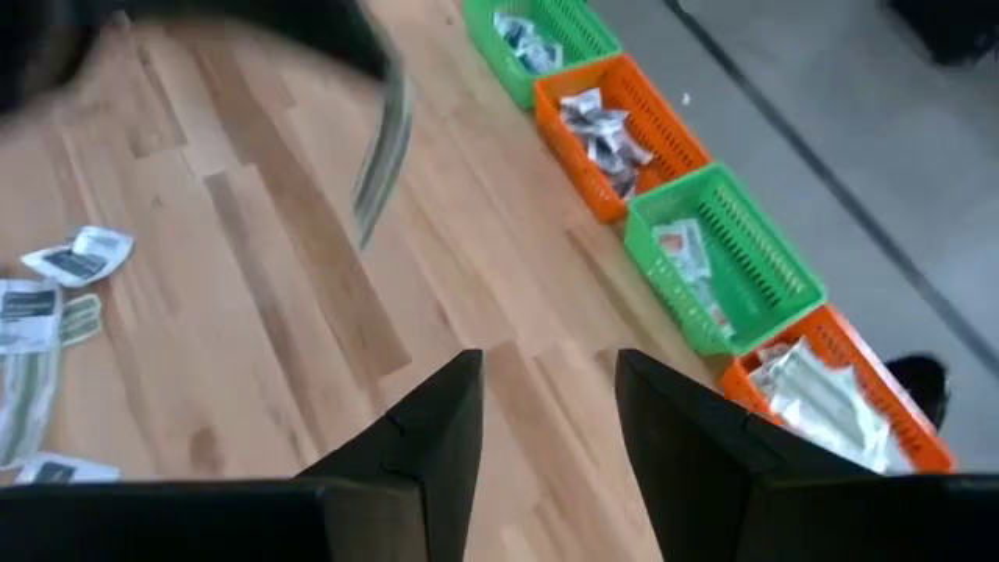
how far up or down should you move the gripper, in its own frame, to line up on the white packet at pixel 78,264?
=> 0.066 m down.
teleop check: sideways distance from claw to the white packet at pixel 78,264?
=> 0.337 m left.
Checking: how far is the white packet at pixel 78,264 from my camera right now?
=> 0.379 m.
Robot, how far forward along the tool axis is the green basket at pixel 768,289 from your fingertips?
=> 0.329 m.
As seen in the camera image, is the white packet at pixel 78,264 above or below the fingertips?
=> Above.
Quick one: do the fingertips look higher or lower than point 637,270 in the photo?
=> Lower.
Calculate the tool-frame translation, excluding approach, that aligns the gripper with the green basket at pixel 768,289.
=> 0.224 m right / 0.112 m down.
